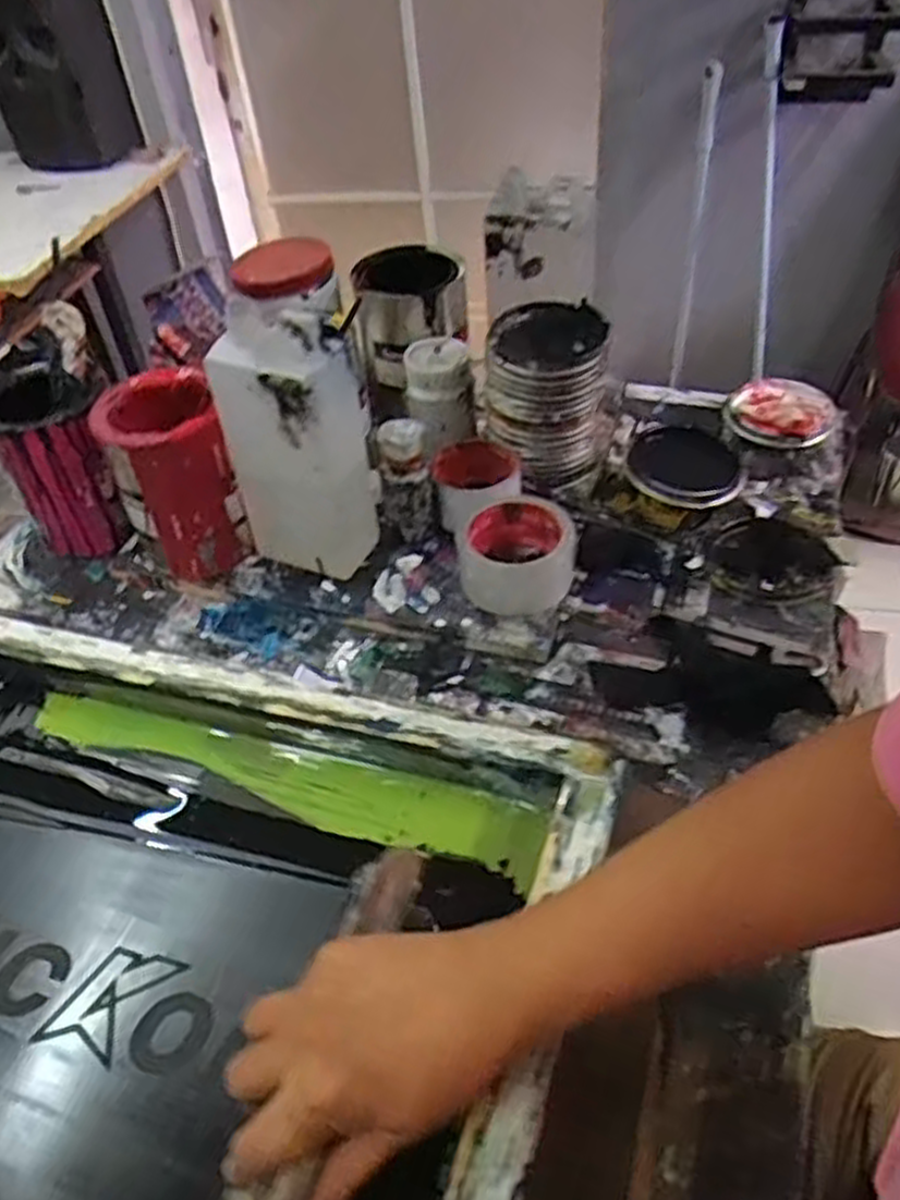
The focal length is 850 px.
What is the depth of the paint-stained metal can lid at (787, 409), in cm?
84.7
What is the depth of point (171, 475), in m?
0.68
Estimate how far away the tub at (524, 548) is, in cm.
70.1
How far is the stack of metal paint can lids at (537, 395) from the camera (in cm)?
76.3
